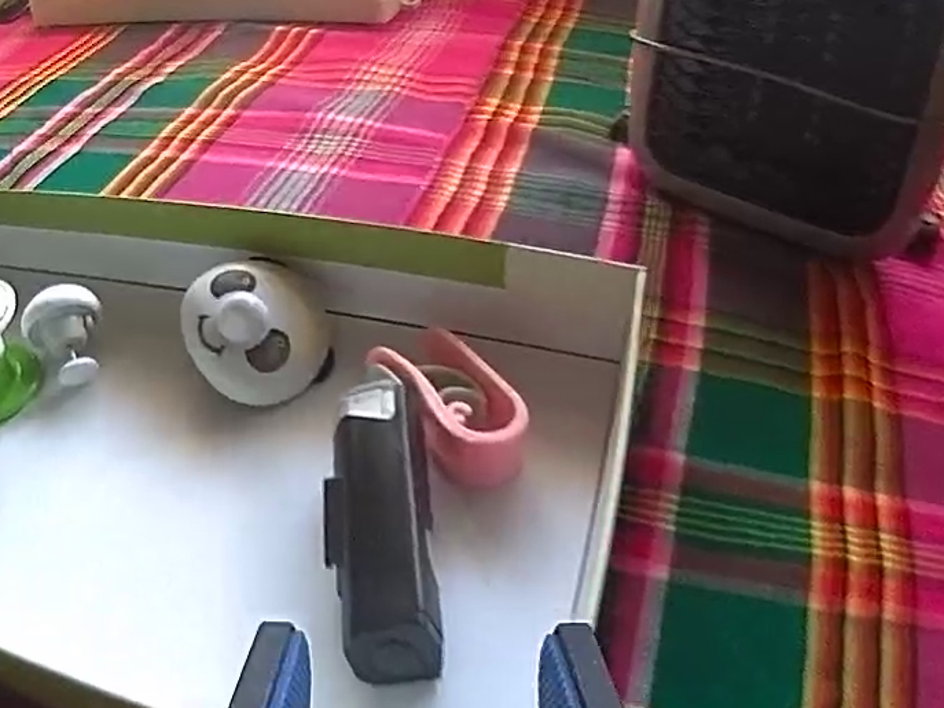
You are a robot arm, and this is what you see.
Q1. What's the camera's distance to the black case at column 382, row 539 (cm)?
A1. About 17.1 centimeters

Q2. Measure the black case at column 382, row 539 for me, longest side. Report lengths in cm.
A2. About 7.0 centimeters

